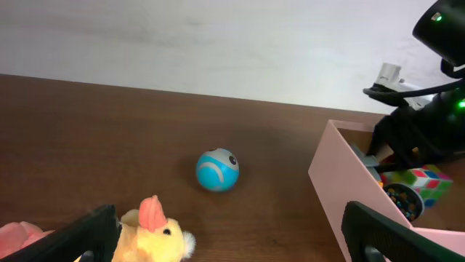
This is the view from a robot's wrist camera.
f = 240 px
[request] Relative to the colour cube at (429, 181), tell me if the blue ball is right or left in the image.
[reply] left
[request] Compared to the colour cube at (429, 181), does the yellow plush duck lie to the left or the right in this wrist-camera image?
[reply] left
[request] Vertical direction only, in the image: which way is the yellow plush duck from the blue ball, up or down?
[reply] down
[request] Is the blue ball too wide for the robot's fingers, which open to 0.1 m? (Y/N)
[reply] N
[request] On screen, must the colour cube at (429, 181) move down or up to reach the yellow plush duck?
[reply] down
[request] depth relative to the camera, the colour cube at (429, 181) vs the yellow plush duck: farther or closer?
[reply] farther
